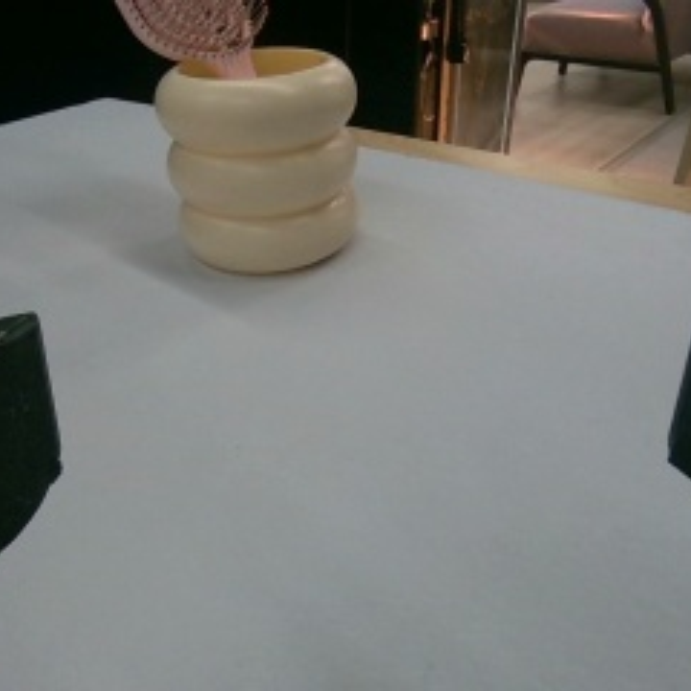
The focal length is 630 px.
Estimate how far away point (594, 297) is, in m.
0.30
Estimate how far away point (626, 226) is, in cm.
36.5
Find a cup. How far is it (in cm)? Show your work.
Position in the image: (257, 159)
Endpoints: (168, 159), (355, 159)
Size in pixels = 355 − 168 = 187 px
True size ≈ 9.7 cm
Depth = focal length × true size ÷ size in pixels = 630 × 9.7 ÷ 187 = 32.7 cm
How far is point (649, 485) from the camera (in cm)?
20.4
